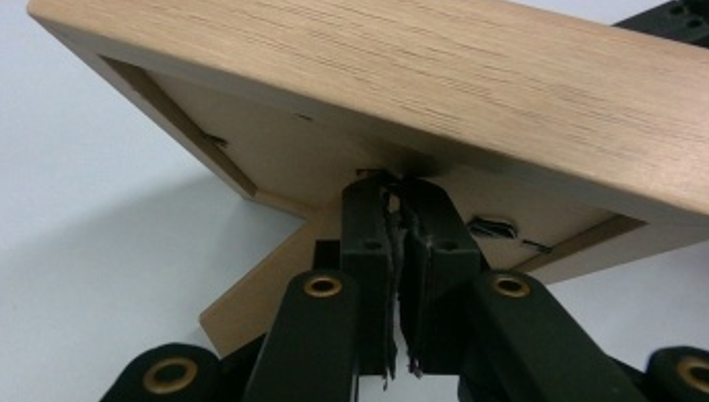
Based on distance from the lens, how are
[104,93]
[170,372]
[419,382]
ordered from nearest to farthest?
[170,372], [419,382], [104,93]

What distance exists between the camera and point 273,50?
0.086 m

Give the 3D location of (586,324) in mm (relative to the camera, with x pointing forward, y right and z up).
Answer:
(168, 87, -46)

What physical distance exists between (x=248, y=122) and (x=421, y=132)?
0.060 metres

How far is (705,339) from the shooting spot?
6.60 inches

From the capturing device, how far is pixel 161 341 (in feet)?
0.511

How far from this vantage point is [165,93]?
12.1cm

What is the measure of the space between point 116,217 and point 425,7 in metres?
0.157

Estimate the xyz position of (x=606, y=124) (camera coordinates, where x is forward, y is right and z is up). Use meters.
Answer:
(0.079, 0.044, 0.013)

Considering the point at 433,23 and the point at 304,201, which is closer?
the point at 433,23

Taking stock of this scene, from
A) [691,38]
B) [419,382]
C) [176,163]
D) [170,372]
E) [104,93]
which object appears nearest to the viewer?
[170,372]

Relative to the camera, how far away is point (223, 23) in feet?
0.288

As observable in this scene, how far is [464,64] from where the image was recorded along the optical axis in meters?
0.083

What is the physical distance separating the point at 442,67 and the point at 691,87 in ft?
0.144

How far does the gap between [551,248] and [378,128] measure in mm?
75

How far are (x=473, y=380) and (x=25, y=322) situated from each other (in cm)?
16.0

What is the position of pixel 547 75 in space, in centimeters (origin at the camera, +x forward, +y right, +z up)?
(8.2, 3.5, 2.3)

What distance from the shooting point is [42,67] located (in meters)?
0.242

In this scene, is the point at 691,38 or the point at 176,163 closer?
the point at 691,38

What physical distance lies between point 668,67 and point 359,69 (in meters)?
0.056

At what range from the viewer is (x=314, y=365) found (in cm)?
5.5

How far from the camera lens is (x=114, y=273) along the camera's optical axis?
17.0cm

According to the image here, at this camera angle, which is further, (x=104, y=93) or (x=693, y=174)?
(x=104, y=93)
